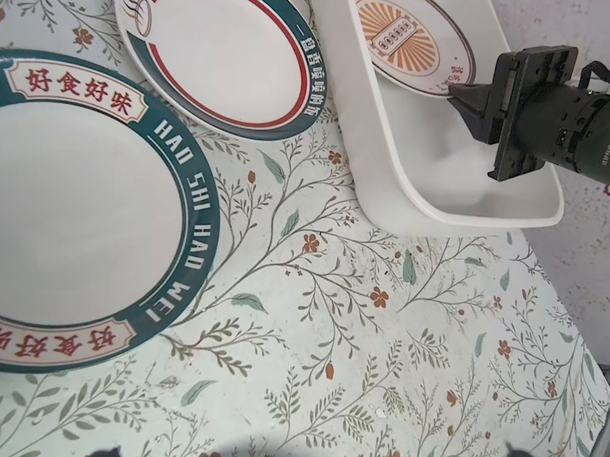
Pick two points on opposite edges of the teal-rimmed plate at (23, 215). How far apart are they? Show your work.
Physical size ~ 18.2 cm
Edges: (4, 370), (40, 52)
Apparent size = sqrt((40 - 4)**2 + (370 - 52)**2) = 320 px
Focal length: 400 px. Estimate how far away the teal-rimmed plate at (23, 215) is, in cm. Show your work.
Depth = focal length * physical size / apparent size = 400 * 18.2 / 320 = 22.8 cm
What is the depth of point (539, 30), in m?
0.479
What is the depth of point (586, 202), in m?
0.502
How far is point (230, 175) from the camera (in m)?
0.310
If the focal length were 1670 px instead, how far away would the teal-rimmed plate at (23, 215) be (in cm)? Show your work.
Depth = focal length * physical size / apparent size = 1670 * 18.2 / 320 = 95.0 cm
